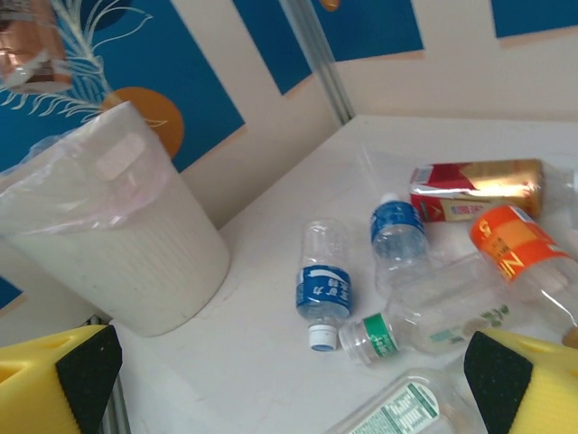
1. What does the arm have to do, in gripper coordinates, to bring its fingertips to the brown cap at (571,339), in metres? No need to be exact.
Move the gripper 0.21 m right, 0.13 m down and 0.13 m forward.
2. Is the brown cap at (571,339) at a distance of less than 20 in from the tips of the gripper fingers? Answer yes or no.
Yes.
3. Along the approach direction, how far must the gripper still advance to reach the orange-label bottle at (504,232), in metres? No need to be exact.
Estimated 0.22 m.
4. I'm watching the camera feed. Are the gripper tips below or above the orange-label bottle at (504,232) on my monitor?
The gripper tips appear below the orange-label bottle at (504,232) in the frame.
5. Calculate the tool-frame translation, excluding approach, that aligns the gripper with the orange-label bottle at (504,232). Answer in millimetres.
Go 201 mm right and 90 mm down.
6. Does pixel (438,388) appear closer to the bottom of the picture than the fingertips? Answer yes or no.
Yes.
